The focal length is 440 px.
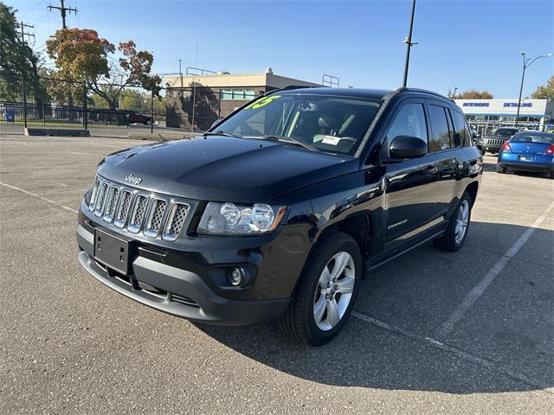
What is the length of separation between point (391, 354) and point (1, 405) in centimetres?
239

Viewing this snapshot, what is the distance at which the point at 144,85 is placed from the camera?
44344 mm

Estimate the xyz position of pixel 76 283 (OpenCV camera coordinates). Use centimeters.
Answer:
(-179, 67, 389)

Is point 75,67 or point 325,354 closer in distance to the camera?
point 325,354

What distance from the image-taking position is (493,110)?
184 ft

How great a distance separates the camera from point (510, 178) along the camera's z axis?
570 inches

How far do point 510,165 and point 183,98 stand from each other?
121 ft

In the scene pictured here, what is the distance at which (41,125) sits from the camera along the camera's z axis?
25031 mm

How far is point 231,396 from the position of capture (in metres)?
2.51

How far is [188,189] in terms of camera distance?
261cm

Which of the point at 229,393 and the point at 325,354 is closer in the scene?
the point at 229,393

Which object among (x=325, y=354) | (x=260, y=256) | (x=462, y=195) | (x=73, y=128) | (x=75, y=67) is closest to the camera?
(x=260, y=256)

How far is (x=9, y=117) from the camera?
82.6 ft

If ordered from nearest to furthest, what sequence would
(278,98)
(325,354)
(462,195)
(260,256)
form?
(260,256), (325,354), (278,98), (462,195)

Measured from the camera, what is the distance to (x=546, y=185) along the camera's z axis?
13.2 m

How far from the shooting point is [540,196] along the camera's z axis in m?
10.9

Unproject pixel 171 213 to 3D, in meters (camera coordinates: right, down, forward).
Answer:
(-0.63, 0.03, 2.61)

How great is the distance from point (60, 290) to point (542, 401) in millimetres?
3674

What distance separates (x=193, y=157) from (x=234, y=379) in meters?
1.49

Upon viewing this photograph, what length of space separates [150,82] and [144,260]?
45.5 metres

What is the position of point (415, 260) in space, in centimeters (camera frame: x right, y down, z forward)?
(165, 64, 523)

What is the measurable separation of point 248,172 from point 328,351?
1.38m

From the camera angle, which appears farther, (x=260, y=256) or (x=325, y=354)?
(x=325, y=354)
